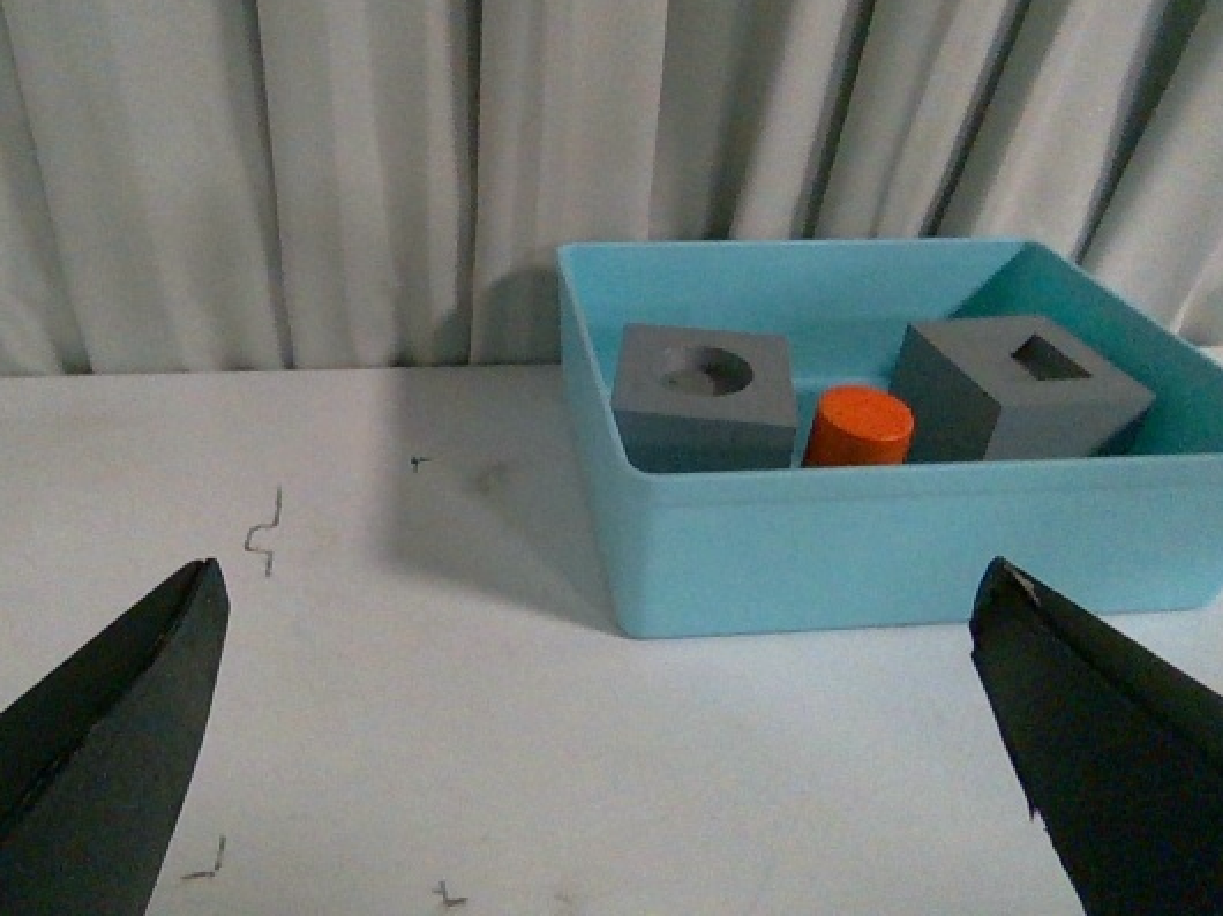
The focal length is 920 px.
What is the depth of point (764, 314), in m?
0.598
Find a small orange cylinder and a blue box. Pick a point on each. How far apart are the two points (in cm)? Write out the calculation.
Small orange cylinder: at (864, 425), depth: about 43.9 cm
Blue box: at (732, 552), depth: about 39.1 cm
Offset in the image plane: about 9.1 cm
Depth offset = 43.9 - 39.1 = 4.8 cm
Distance = sqrt(offset in the image plane^2 + depth offset^2) = sqrt(9.1^2 + 4.8^2) = 10.3 cm
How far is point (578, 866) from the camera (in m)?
0.337
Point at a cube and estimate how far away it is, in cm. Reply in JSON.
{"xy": [700, 398], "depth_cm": 45.1}
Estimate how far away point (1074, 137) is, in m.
0.578
